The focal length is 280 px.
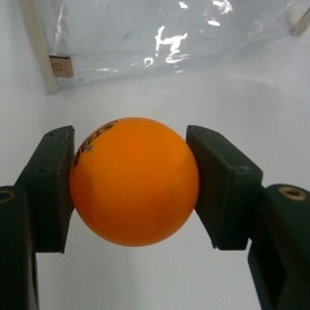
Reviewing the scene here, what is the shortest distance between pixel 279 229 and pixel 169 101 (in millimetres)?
219

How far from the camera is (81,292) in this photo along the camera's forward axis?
25.5cm

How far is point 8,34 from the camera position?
269mm

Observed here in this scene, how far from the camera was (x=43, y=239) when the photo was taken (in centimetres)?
7.8

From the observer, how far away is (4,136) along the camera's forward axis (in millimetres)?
260

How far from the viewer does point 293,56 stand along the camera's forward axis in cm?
28.7

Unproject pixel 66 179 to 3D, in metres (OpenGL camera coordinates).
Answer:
(-0.029, -0.008, -0.088)

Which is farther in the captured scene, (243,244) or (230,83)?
(230,83)

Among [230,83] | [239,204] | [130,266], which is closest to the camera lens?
[239,204]

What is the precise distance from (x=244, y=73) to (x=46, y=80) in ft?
0.608

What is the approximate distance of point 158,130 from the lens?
0.325 feet

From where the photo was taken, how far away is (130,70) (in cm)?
27.4

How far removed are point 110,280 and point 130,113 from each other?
15.9 centimetres

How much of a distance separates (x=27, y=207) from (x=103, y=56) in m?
0.237

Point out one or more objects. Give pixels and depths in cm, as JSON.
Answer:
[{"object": "orange ping-pong ball", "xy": [133, 181], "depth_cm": 8.6}]

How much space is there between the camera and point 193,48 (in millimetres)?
280

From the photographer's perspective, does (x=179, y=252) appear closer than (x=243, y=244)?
No

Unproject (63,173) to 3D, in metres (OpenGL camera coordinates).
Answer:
(-0.028, -0.006, -0.083)
